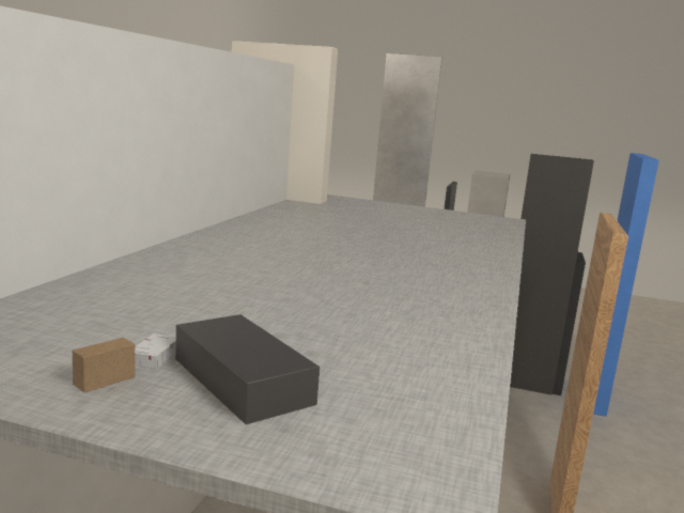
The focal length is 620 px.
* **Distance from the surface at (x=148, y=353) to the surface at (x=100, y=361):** 8.8 cm
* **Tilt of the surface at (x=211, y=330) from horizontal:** 0 degrees
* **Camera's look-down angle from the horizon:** 14 degrees
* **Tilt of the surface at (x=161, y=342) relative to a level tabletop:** 1 degree
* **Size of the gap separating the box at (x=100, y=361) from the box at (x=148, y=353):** 1.9 cm
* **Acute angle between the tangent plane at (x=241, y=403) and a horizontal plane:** 90 degrees
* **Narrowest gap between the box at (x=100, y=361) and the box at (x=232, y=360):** 7.1 cm
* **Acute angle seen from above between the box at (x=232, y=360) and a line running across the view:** 53 degrees
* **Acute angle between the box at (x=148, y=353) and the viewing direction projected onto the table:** 10 degrees
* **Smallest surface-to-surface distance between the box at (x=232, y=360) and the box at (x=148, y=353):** 1.1 cm
